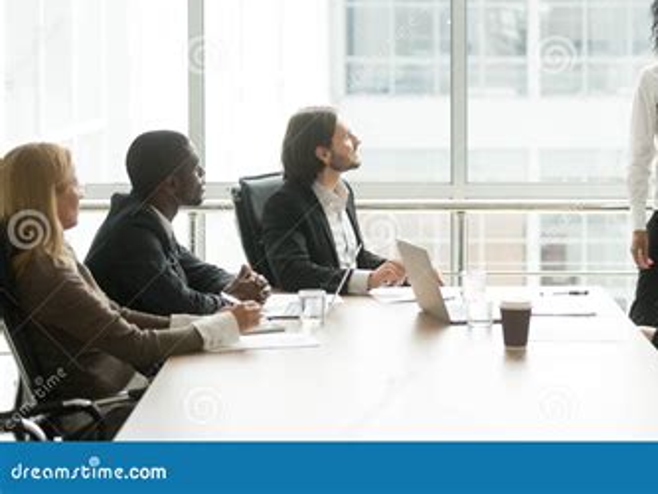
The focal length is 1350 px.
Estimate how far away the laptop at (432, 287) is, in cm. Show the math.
Edge pixels: (397, 251), (493, 321)
Actual size ≈ 28.0 cm
Size in pixels = √((493 - 397)² + (321 - 251)²) = 119 px
Distance from the camera = focal length × actual size / size in pixels = 1350 × 28.0 / 119 = 317.6 cm
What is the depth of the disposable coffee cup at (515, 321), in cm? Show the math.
Edge pixels: (515, 299), (515, 348)
Actual size ≈ 10.1 cm
Size in pixels = 348 - 299 = 49 px
Distance from the camera = focal length × actual size / size in pixels = 1350 × 10.1 / 49 = 278.3 cm
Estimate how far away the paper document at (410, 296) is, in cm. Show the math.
Edge pixels: (369, 296), (460, 294)
Actual size ≈ 23.9 cm
Size in pixels = √((460 - 369)² + (296 - 294)²) = 91 px
Distance from the camera = focal length × actual size / size in pixels = 1350 × 23.9 / 91 = 354.6 cm
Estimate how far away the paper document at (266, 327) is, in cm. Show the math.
Edge pixels: (243, 332), (286, 327)
Actual size ≈ 9.8 cm
Size in pixels = √((286 - 243)² + (332 - 327)²) = 43 px
Distance from the camera = focal length × actual size / size in pixels = 1350 × 9.8 / 43 = 307.7 cm
